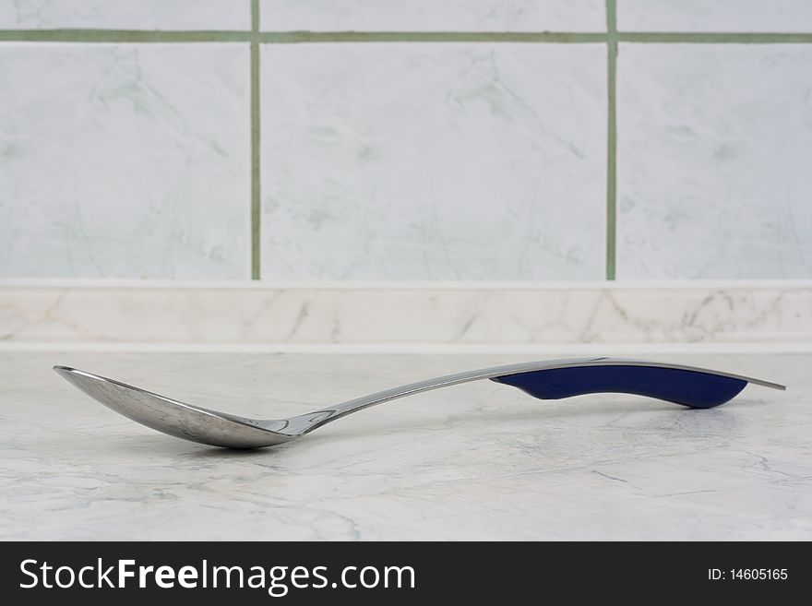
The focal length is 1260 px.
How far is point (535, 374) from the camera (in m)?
0.553
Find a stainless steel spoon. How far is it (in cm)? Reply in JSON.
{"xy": [513, 374], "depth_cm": 54.1}
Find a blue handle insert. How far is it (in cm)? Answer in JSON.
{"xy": [629, 384], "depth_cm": 56.5}
